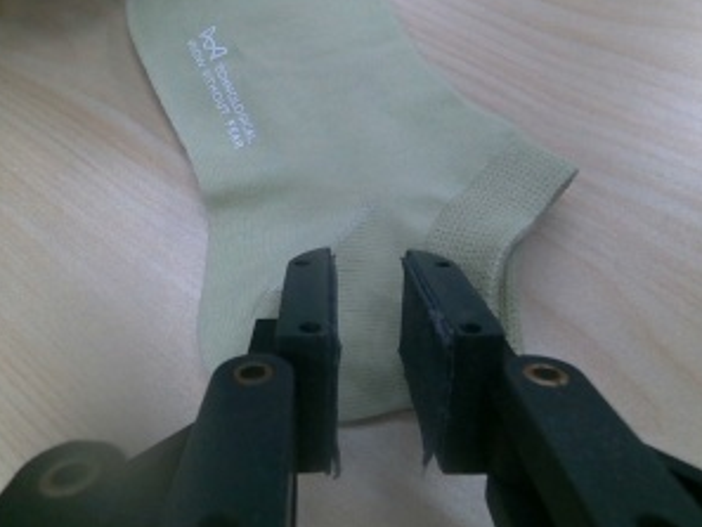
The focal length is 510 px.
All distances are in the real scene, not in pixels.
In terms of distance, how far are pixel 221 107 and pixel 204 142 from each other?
14 millimetres

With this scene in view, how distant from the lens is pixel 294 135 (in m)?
0.147

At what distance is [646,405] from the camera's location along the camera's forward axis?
0.119 metres

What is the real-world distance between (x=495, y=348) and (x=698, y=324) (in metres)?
0.082

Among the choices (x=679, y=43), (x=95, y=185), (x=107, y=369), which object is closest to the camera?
(x=107, y=369)

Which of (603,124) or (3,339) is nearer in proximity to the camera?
(3,339)

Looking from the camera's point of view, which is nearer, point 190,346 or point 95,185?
point 190,346

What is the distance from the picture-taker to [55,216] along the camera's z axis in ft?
0.454

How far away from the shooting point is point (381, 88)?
160 millimetres

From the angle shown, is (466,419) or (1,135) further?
(1,135)

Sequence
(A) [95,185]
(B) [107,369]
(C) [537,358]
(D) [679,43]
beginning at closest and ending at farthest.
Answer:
(C) [537,358], (B) [107,369], (A) [95,185], (D) [679,43]

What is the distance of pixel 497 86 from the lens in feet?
0.534

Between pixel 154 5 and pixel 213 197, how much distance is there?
9.2 cm

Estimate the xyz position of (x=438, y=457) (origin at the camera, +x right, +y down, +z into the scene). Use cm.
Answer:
(1.3, 3.0, 7.9)

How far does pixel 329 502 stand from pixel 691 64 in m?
0.171

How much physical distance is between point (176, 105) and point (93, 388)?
8.8 centimetres

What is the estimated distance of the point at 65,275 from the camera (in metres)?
0.130

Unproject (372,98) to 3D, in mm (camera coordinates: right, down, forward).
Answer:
(6, -50, 157)

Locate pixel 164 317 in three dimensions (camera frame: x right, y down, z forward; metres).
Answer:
(-0.047, 0.014, 0.125)

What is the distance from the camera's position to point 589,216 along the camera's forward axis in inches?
5.57

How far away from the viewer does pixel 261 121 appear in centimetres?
15.0

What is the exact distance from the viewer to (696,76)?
166mm

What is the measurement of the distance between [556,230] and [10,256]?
0.145 metres
